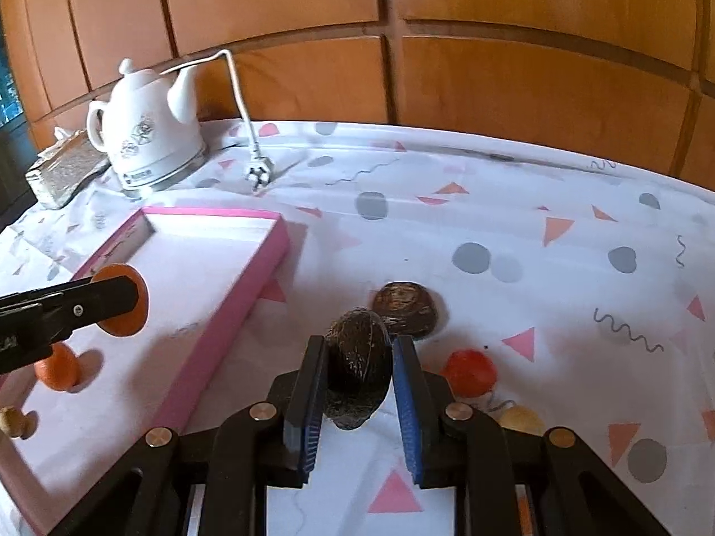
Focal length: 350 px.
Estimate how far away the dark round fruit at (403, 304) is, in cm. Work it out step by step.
True span: about 4.2 cm
Endpoints: (388, 283), (426, 335)
Span in pixels = sqrt((426 - 388)^2 + (335 - 283)^2) = 64 px
Distance = focal length * true span / span in pixels = 350 * 4.2 / 64 = 23.0 cm
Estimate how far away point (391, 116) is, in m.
0.427
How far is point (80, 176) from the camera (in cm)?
50.7
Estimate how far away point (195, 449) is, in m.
0.067
